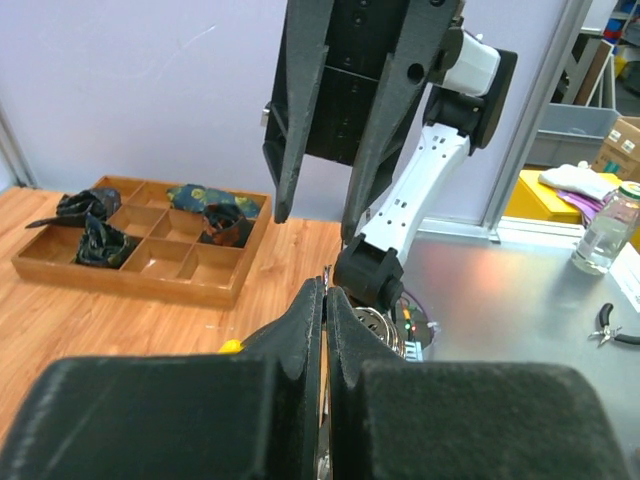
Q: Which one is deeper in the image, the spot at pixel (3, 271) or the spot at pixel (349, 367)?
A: The spot at pixel (3, 271).
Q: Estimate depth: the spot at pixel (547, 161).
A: 77.5 in.
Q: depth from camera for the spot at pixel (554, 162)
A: 77.5 in.
